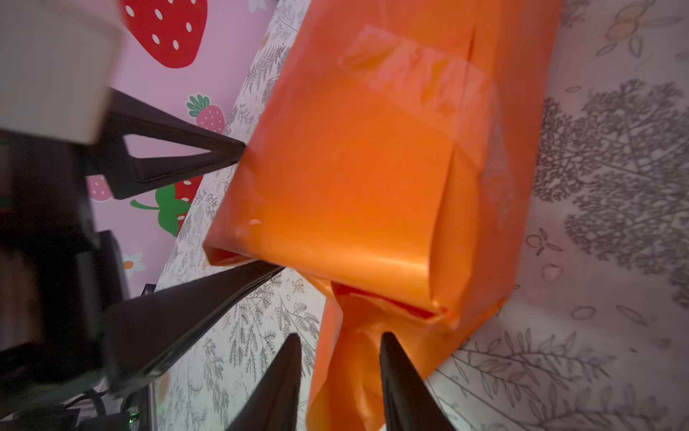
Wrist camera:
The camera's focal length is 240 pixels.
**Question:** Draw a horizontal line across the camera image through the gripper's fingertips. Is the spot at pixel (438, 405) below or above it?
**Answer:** below

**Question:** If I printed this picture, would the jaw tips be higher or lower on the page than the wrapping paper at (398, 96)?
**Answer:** lower

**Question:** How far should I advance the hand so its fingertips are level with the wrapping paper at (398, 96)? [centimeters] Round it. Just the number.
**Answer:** 2

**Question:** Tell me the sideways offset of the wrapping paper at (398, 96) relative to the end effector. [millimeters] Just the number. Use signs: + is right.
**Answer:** +18

